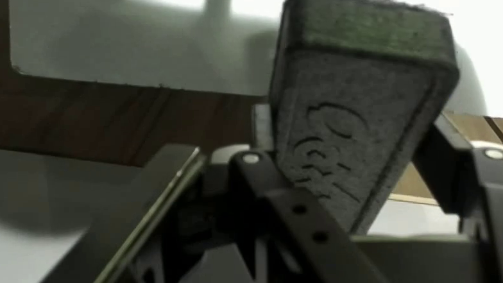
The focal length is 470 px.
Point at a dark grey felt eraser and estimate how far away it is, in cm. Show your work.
Location: (365, 70)
Edges: (270, 100), (429, 126)
Span in pixels = sqrt((429 - 270)**2 + (126 - 100)**2) = 161 px
True span ~ 4.8 cm
Distance = focal length * true span / span in pixels = 470 * 4.8 / 161 = 14.0 cm
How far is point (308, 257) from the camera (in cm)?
8.0
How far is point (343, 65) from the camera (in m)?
0.127
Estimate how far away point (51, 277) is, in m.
0.082
